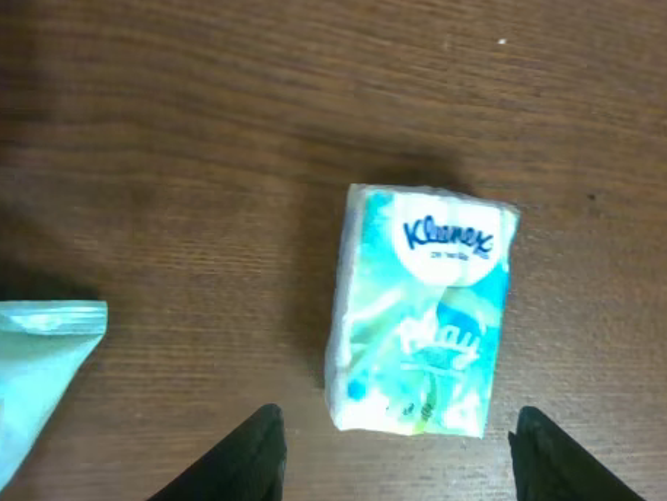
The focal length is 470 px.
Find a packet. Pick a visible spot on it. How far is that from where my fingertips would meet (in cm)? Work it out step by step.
Where the fingertips would meet: at (395, 431), depth ≈ 9.5 cm
Packet: at (427, 236), depth ≈ 13.1 cm
Ahead = object depth - fingertip depth = 13.1 - 9.5 = 3.6 cm
Right of the fingertips ≈ 0.9 cm
Down from the fingertips ≈ -4.1 cm
Straight-line distance = √(ahead² + right² + down²) = √(3.6² + 0.9² + (-4.1)²) = 5.5 cm
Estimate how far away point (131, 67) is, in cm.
14.3
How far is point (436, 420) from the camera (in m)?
0.136
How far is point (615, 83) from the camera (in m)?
0.183
